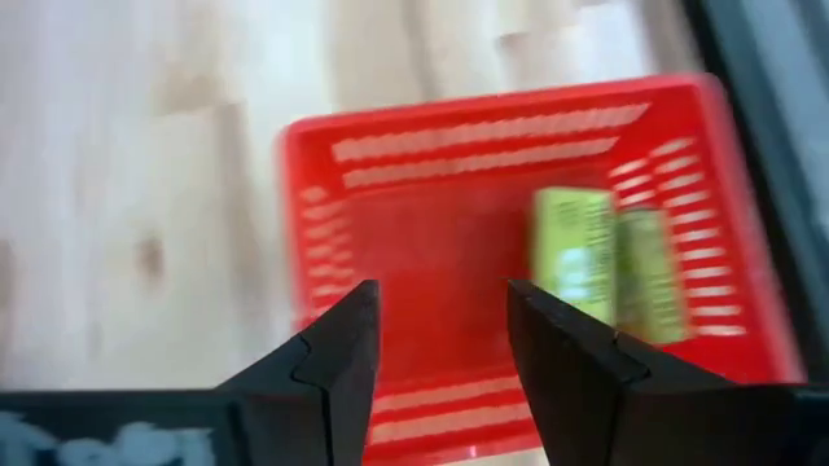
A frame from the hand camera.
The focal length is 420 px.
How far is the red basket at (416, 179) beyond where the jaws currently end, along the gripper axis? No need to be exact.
Approx. 4 inches.
